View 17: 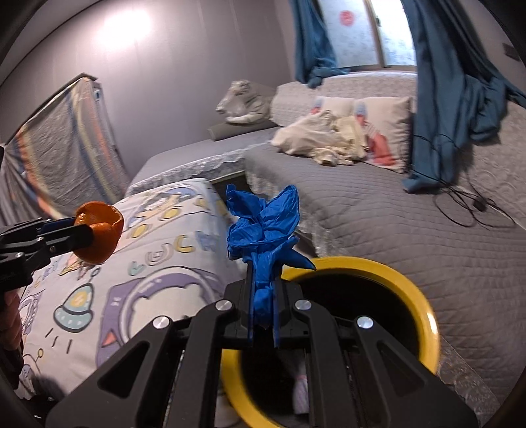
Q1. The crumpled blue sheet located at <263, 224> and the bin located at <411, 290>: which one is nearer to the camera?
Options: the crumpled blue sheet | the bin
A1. the crumpled blue sheet

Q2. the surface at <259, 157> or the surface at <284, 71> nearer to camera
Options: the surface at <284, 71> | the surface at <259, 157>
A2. the surface at <259, 157>

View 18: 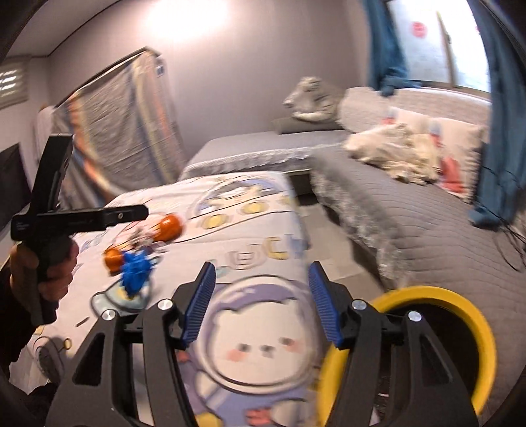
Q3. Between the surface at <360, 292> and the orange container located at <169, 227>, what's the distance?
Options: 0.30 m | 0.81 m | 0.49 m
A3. 0.81 m

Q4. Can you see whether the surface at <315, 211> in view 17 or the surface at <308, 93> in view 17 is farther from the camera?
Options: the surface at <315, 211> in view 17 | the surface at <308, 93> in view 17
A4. the surface at <308, 93> in view 17

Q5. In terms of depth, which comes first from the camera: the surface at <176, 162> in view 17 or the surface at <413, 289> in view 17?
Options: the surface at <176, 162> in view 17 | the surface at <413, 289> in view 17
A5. the surface at <413, 289> in view 17

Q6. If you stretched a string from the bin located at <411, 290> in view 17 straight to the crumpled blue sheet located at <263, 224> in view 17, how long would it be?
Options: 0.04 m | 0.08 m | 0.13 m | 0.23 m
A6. 0.23 m

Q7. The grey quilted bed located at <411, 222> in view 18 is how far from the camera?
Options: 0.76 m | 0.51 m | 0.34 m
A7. 0.51 m

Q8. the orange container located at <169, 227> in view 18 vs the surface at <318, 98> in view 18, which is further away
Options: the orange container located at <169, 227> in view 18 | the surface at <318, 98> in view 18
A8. the surface at <318, 98> in view 18

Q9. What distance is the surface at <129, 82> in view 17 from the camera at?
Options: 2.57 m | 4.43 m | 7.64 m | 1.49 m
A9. 1.49 m

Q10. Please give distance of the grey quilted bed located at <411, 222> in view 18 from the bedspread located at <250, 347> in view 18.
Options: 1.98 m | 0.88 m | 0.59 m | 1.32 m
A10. 0.59 m

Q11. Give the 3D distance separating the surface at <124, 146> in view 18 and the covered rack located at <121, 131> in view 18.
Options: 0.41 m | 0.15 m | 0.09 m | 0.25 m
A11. 0.15 m

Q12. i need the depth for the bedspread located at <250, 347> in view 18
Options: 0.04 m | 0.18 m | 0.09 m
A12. 0.18 m

